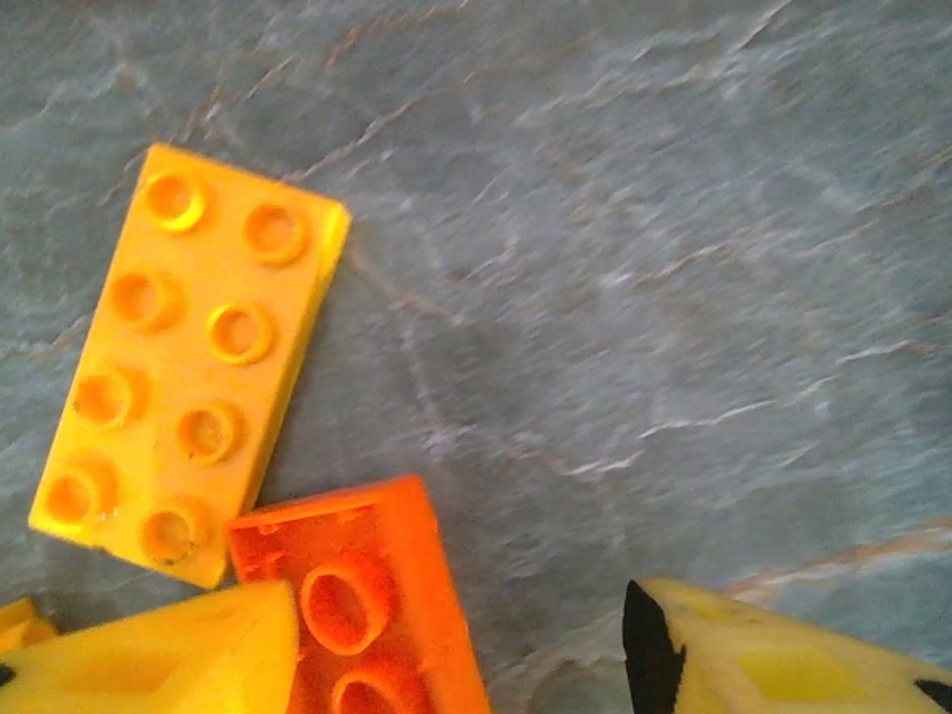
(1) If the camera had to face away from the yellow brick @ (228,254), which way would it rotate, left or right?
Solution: right
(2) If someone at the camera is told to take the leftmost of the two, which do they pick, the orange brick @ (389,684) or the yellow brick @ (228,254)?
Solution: the yellow brick
